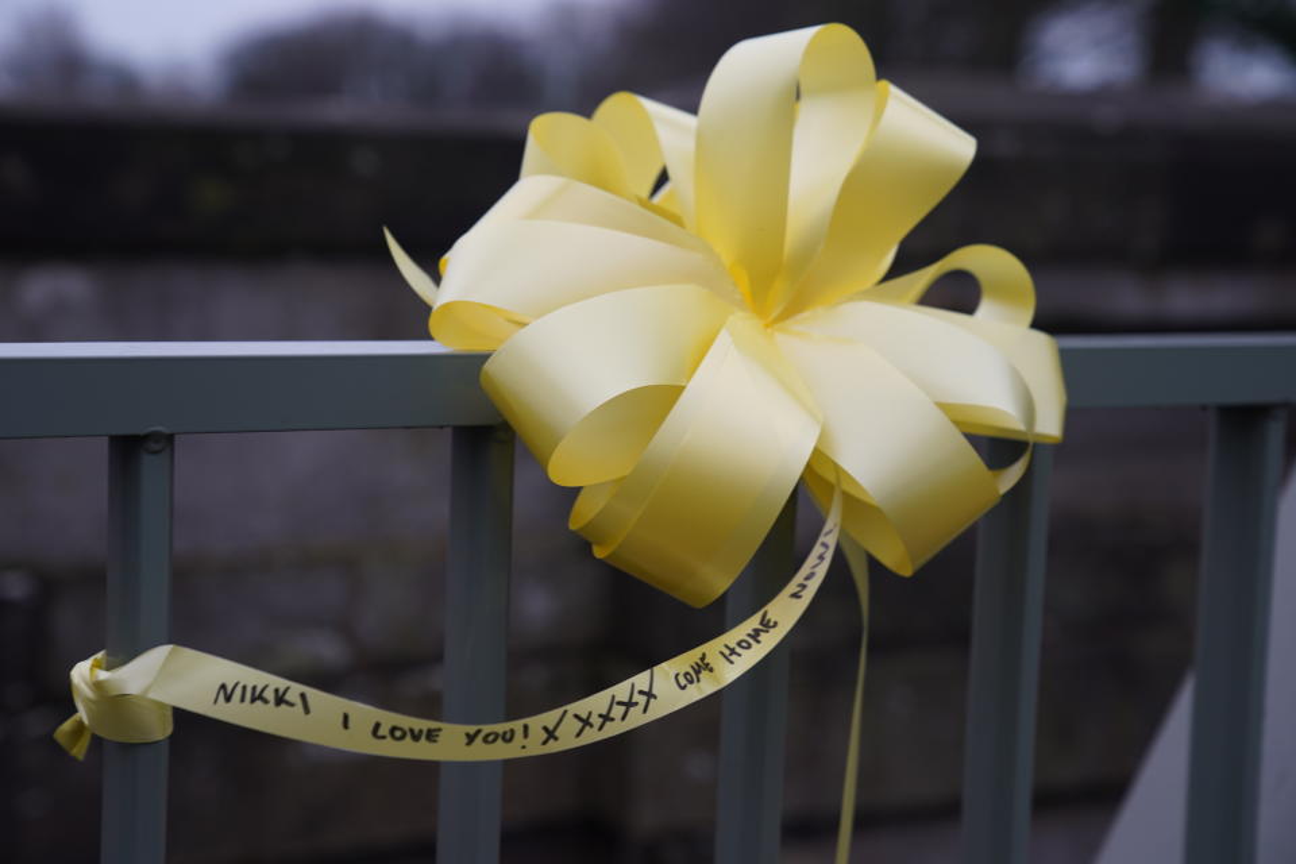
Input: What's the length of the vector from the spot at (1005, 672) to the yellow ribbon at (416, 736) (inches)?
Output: 12.8 inches
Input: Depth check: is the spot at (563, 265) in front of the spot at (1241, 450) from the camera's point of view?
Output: yes
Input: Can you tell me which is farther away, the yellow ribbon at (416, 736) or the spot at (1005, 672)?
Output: the spot at (1005, 672)
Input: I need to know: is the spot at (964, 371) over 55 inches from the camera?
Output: no
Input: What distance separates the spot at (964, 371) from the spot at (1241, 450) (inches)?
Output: 9.9 inches
